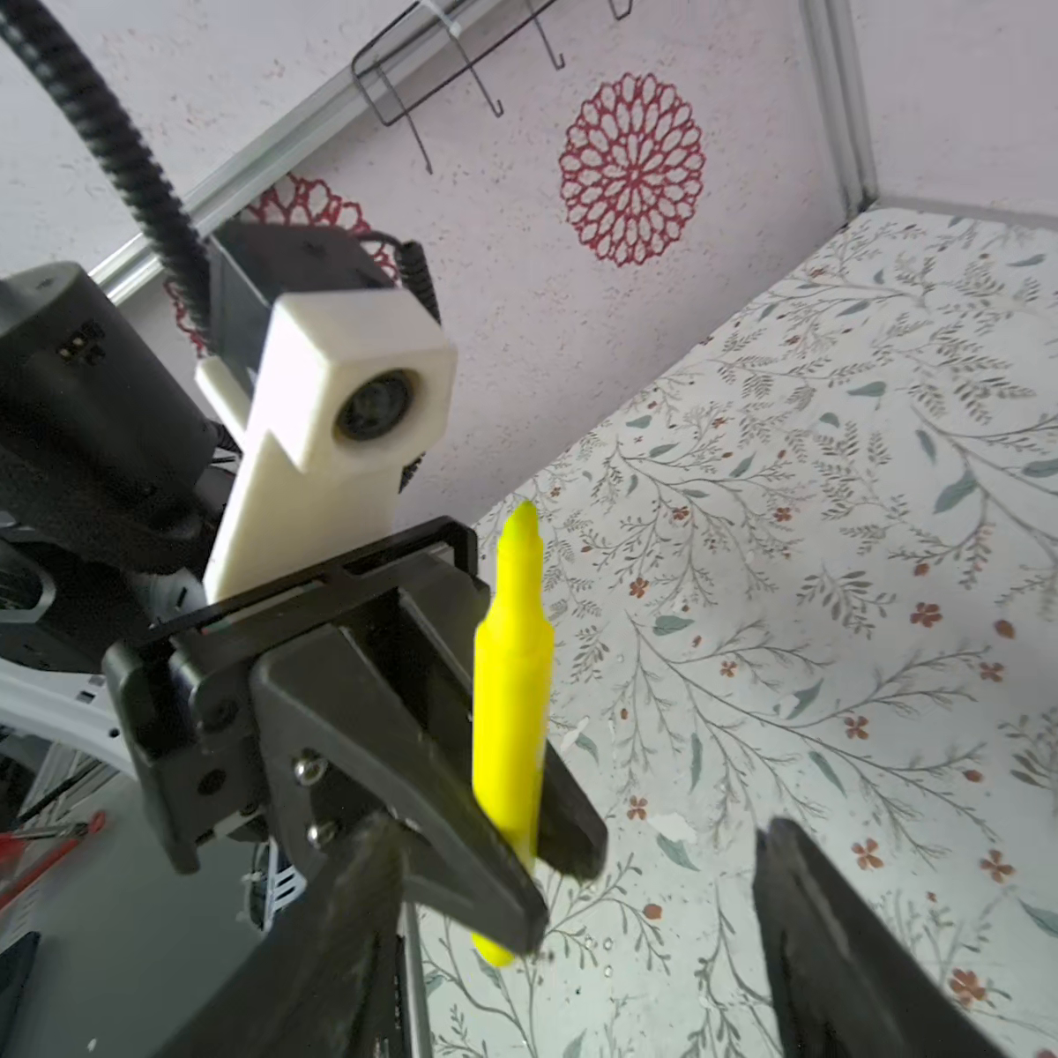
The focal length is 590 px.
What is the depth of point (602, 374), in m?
0.737
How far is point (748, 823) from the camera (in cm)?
33.8
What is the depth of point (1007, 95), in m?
0.523
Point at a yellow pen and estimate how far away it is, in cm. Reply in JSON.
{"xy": [517, 637], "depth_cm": 10.5}
